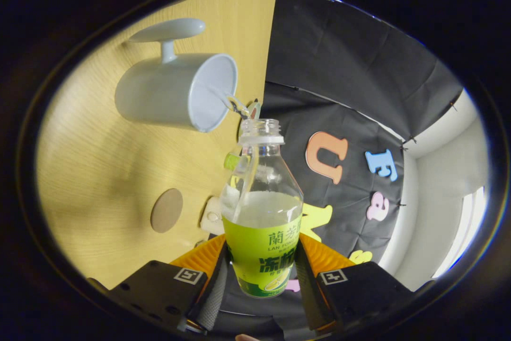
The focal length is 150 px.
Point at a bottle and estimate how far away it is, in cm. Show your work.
Position in the image: (261, 197)
Edges: (221, 208), (301, 208)
Size in the image = 301 - 221 = 80 px
Real size: about 5.4 cm
Distance from the camera = focal length * real size / size in the image = 150 * 5.4 / 80 = 10.1 cm
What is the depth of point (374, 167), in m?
0.900
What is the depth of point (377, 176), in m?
0.897
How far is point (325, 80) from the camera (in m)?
0.713
